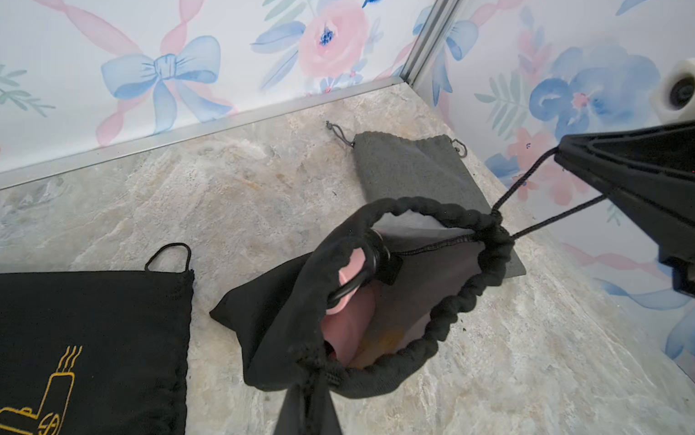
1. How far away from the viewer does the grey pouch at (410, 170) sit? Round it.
roughly 19 inches
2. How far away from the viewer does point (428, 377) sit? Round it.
roughly 14 inches
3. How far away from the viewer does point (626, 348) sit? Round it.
roughly 19 inches
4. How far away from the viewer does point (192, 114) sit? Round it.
roughly 17 inches
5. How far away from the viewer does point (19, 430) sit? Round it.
roughly 8 inches
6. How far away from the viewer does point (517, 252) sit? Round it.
roughly 20 inches
